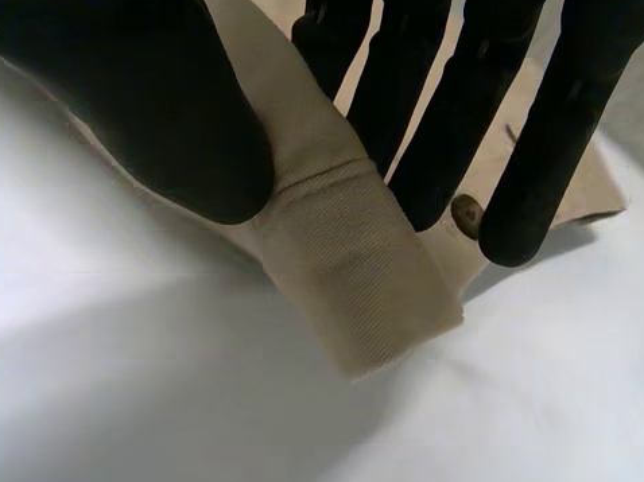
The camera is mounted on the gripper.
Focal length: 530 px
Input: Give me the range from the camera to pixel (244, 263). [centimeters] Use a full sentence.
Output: Pixel (244, 263) sits 18.8 centimeters from the camera.
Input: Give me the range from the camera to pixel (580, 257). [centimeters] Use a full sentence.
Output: Pixel (580, 257) sits 33.4 centimeters from the camera.
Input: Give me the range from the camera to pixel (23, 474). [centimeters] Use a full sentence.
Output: Pixel (23, 474) sits 12.5 centimeters from the camera.
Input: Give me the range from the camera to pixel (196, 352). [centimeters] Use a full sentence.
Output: Pixel (196, 352) sits 16.0 centimeters from the camera.
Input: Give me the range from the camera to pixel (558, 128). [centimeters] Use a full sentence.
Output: Pixel (558, 128) sits 11.9 centimeters from the camera.
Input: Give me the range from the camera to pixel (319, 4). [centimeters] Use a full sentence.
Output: Pixel (319, 4) sits 13.3 centimeters from the camera.
